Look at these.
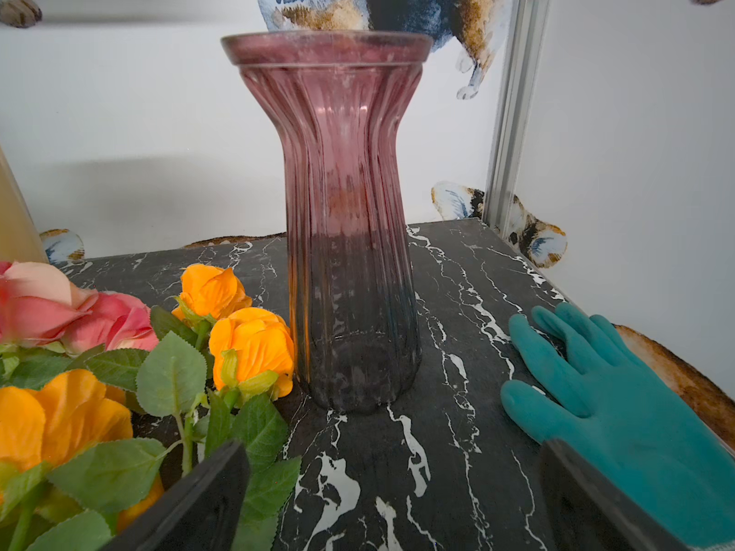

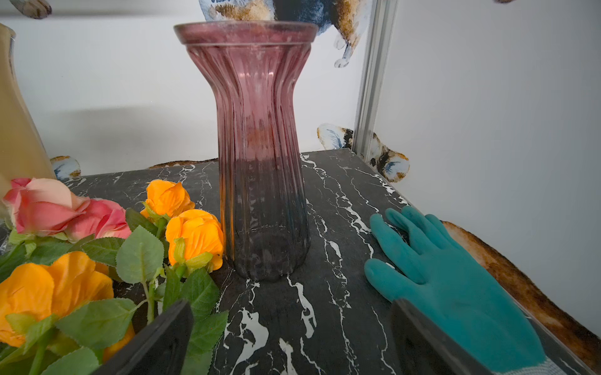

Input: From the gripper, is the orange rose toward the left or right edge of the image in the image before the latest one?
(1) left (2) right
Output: 1
